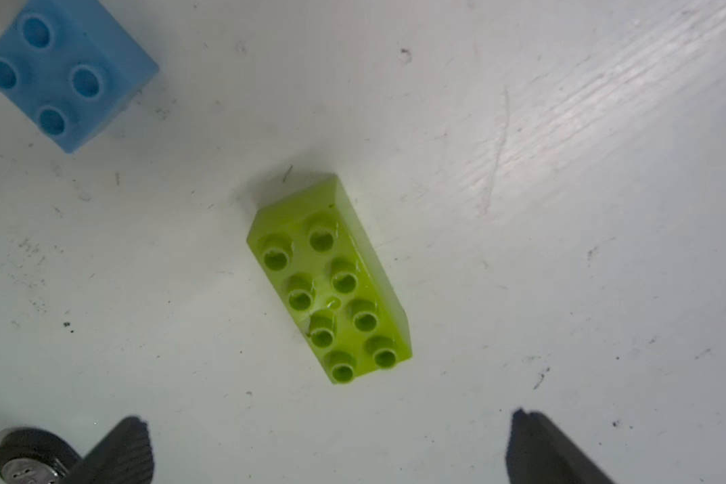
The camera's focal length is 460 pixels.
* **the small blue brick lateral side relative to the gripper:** Left
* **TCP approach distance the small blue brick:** 2.4 in
